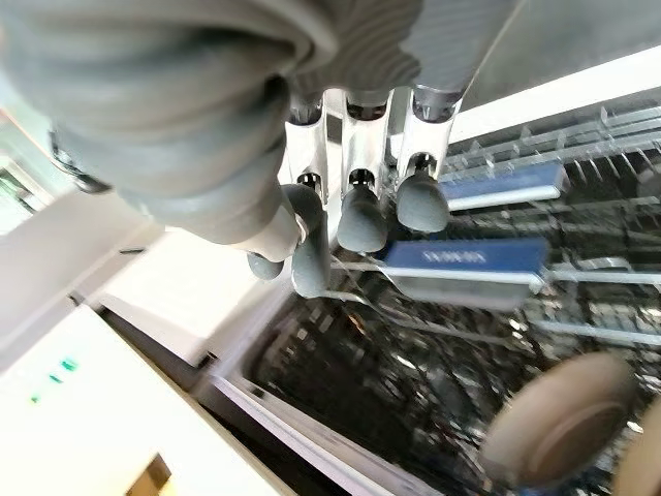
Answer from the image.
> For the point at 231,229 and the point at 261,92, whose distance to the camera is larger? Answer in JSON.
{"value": "point at 231,229"}
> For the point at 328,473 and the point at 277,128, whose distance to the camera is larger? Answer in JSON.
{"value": "point at 328,473"}
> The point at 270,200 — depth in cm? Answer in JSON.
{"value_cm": 8.2}
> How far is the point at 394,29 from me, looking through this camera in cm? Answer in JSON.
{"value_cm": 6.6}
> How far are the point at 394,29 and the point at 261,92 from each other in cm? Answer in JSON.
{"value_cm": 3.2}
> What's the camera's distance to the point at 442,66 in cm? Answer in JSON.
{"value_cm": 7.9}
